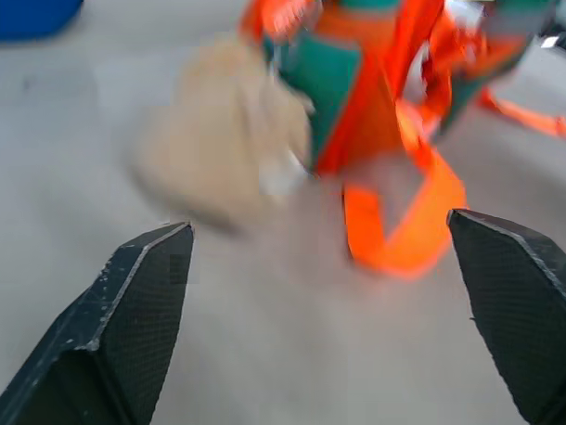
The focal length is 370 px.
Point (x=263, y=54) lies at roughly 19.4 centimetres from the camera.
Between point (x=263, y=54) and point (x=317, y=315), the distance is 13.7 centimetres.
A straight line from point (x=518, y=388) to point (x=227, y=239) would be 13.2 centimetres long.
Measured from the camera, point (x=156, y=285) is 7.6 centimetres away.
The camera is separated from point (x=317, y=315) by 16.7 centimetres.
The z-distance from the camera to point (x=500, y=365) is 7.7 centimetres.
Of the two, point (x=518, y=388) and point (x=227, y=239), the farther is point (x=227, y=239).
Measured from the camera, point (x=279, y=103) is 18.2 centimetres away.
